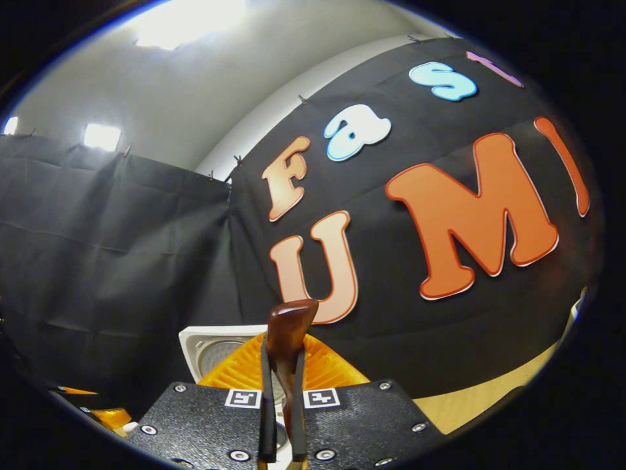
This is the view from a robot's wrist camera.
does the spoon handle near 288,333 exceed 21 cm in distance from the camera no
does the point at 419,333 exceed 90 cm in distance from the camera no
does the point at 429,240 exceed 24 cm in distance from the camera yes
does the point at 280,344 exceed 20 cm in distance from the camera no
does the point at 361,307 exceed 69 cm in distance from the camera no
